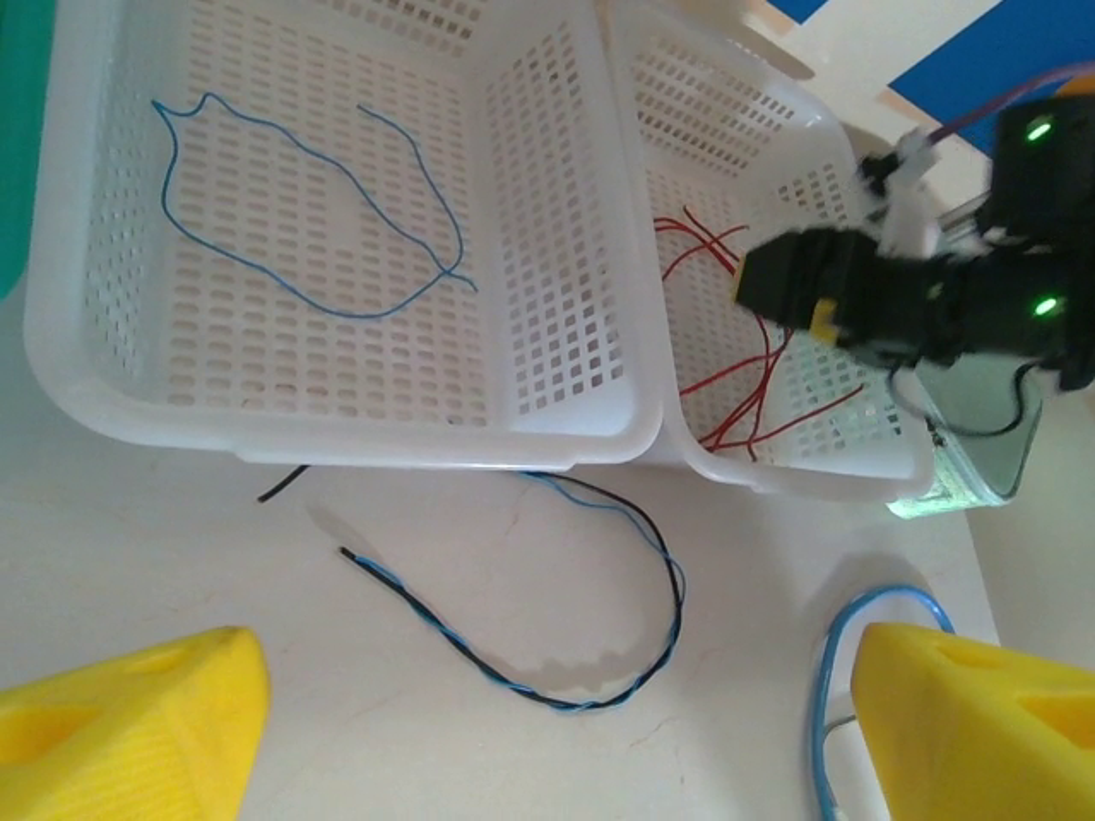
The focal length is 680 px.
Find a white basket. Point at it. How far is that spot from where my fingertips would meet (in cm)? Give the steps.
Where the fingertips would meet: pixel (559, 660), depth ≈ 9.4 cm
White basket: pixel (161, 341), depth ≈ 31.5 cm
Ahead = object depth - fingertip depth = 31.5 - 9.4 = 22.1 cm
Right of the fingertips ≈ -18.4 cm
Down from the fingertips ≈ -6.7 cm
Distance = sqrt(ahead^2 + right^2 + down^2) = sqrt(22.1^2 + (-18.4)^2 + (-6.7)^2) = 29.5 cm
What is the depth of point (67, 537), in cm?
27.8
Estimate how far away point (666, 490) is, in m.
0.472
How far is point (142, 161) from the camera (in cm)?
31.2
